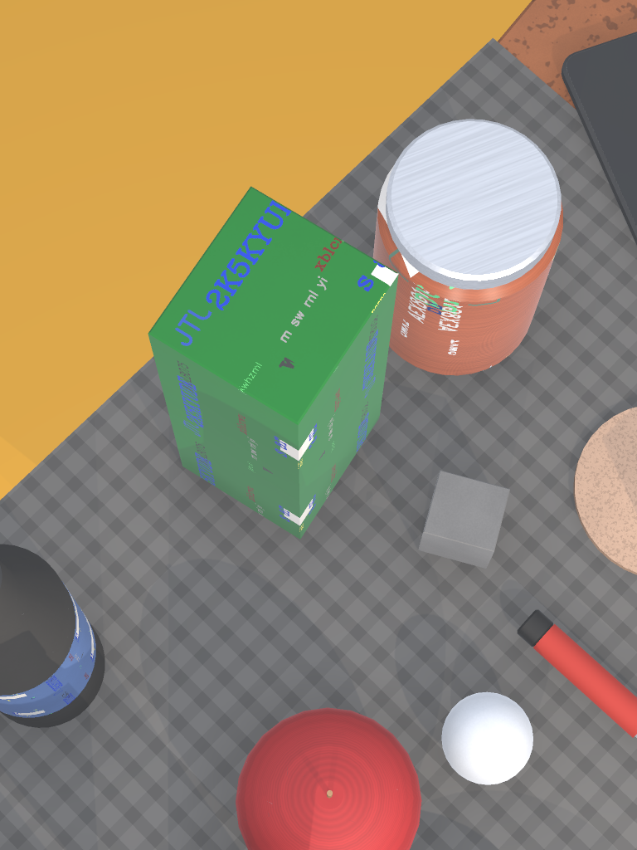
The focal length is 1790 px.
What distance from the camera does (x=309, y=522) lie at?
88.3 cm

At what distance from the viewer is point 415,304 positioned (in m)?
0.827

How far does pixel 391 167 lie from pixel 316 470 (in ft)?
0.700

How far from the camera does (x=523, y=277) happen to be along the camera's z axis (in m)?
0.802

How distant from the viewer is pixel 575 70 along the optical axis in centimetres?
95.1

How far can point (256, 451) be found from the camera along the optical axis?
2.537 feet

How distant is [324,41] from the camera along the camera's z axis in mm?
1816

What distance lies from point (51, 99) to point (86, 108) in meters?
0.038

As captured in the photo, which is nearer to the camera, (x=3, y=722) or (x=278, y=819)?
(x=278, y=819)

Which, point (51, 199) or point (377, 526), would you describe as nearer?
point (377, 526)

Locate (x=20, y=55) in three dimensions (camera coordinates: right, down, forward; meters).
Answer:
(-0.302, -0.375, 1.810)

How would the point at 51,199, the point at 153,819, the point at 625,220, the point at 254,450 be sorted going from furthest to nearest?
1. the point at 51,199
2. the point at 625,220
3. the point at 153,819
4. the point at 254,450

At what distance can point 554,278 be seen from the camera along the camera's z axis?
3.040 feet

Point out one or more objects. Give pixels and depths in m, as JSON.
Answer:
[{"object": "box", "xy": [275, 359], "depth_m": 0.699}, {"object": "jar", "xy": [467, 243], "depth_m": 0.789}]

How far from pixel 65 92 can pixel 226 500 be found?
1.002m

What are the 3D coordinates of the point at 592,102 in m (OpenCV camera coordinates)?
(0.145, -0.171, 0.946)

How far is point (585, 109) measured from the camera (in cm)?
94.5

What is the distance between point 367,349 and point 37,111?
3.697ft
